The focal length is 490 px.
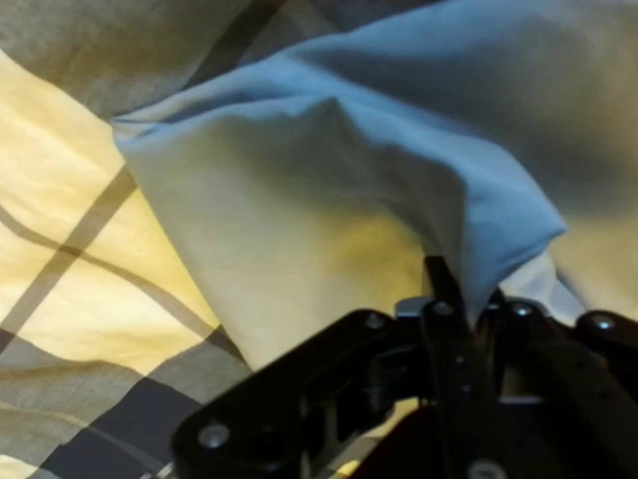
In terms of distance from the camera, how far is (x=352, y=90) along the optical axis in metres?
0.16

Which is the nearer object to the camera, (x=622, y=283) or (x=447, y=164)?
(x=447, y=164)

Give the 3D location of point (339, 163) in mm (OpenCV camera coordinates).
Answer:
(7, -27, 173)

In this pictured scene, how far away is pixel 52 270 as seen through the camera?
0.822 ft

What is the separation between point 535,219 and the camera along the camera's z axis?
0.14 m

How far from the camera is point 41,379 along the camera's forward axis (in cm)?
31.2

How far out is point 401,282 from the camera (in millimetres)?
196

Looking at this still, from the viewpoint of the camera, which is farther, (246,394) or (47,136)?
(47,136)

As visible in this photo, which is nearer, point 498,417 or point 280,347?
point 498,417

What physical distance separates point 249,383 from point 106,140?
13.4 centimetres

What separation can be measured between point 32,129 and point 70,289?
0.09 meters

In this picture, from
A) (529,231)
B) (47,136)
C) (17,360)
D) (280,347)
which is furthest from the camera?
(17,360)

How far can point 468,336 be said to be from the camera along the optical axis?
4.44 inches

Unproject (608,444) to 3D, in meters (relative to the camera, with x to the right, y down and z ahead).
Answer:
(0.044, 0.031, 0.071)

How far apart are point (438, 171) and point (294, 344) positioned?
0.11m

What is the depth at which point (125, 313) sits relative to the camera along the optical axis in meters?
0.27

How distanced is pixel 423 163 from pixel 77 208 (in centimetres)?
15.3

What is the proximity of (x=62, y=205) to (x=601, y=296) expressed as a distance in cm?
22.7

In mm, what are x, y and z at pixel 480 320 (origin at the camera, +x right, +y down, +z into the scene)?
(47, 24, 138)

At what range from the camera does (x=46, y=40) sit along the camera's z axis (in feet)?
0.57

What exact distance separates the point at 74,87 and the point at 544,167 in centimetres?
16.8

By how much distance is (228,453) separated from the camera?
0.272 feet

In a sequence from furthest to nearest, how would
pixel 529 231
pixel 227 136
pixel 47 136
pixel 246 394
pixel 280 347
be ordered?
pixel 280 347
pixel 47 136
pixel 227 136
pixel 529 231
pixel 246 394
